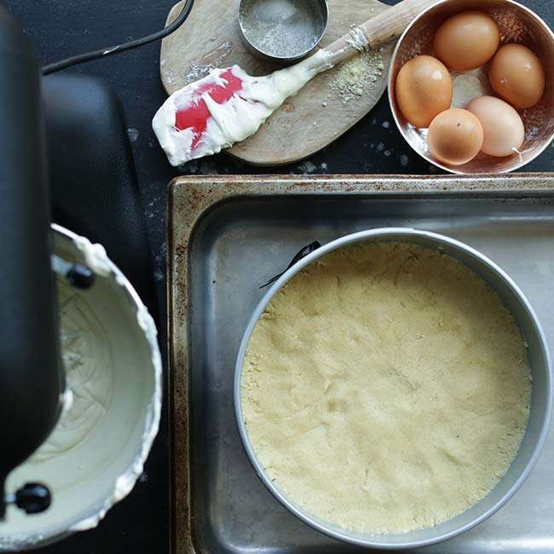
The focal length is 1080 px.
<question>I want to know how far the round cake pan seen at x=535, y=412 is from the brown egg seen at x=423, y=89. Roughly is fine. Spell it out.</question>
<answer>Eleven inches</answer>
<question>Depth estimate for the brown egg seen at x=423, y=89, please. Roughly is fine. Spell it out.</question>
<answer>Thirty-five inches</answer>
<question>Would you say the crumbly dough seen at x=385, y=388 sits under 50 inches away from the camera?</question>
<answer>Yes</answer>
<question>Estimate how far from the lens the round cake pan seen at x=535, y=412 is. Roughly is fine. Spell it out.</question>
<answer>Thirty-two inches</answer>
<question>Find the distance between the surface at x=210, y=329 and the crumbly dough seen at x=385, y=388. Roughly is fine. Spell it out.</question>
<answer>Six inches</answer>
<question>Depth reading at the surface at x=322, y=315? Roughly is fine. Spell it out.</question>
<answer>Thirty-two inches</answer>
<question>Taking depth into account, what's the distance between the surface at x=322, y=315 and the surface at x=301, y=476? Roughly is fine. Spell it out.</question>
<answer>Five inches</answer>
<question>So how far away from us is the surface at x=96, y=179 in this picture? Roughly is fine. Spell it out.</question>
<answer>Thirty-two inches</answer>
